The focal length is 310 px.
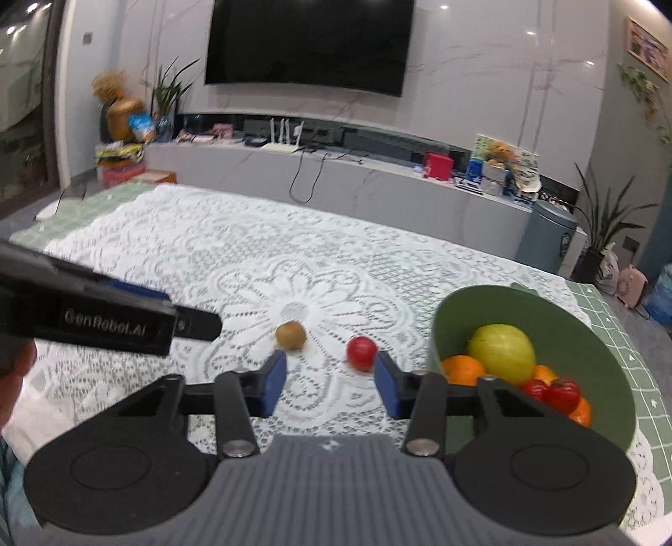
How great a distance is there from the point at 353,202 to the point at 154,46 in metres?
1.95

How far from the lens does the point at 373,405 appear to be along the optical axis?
0.24 m

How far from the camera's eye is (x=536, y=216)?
1226 millimetres

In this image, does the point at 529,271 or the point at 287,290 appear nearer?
the point at 287,290

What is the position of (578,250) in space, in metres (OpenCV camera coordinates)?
(1.370, -0.179, 1.336)

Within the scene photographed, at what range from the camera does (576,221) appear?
1117 mm

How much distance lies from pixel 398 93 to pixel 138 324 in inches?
66.61

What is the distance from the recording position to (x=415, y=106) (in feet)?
4.88

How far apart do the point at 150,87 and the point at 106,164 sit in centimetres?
67.1

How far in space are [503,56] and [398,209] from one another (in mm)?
1103

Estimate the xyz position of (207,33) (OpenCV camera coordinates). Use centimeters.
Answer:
(-81.0, -163.6, 146.5)

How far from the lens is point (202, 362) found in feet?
0.84

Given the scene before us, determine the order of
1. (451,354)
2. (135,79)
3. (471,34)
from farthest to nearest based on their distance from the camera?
(135,79)
(471,34)
(451,354)

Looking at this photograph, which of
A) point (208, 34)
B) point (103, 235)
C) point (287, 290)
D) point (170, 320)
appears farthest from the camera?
point (208, 34)

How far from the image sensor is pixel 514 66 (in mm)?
1198

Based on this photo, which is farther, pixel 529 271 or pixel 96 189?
pixel 96 189

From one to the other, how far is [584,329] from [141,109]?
2.62m

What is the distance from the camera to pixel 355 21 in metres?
1.23

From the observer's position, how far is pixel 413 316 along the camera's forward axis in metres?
0.35

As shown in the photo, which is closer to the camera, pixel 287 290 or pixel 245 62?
pixel 287 290

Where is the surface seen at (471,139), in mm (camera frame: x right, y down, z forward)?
(779, -797, 1497)

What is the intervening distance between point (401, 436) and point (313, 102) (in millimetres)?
1823

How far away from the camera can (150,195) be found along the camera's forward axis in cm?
59.5
